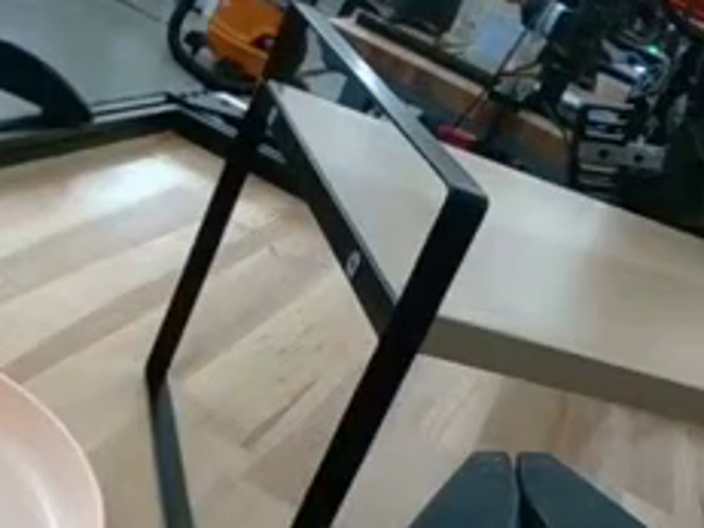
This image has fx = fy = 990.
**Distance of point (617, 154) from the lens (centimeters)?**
57.6 cm.

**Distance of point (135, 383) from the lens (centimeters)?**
45.4 cm.

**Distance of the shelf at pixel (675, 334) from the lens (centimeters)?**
32.9 cm.

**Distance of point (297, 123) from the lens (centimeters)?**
36.8 cm.

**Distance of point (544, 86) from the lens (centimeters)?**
184.5 cm.

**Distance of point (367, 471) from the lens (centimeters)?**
46.1 cm.

